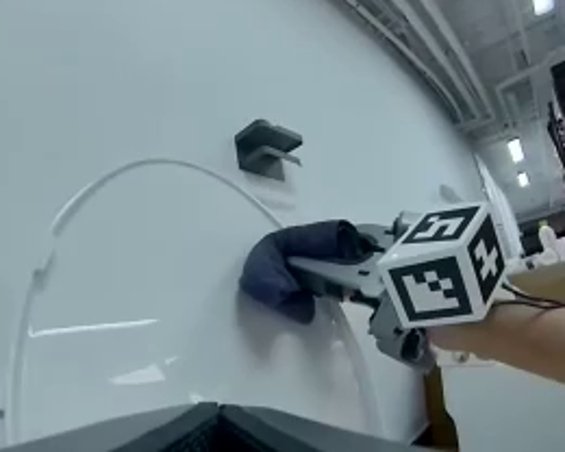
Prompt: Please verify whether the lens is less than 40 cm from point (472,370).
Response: no

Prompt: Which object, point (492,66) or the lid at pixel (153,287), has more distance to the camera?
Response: point (492,66)

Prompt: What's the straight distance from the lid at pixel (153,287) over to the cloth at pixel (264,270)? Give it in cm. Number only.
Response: 11.4

